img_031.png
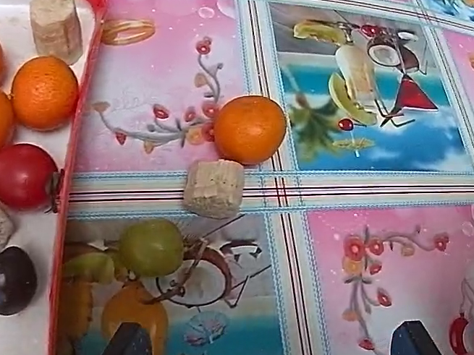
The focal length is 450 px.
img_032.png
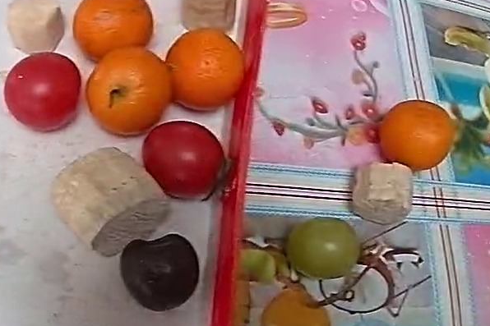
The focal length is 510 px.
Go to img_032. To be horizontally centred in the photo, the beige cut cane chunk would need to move left.
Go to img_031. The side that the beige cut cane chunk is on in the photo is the left.
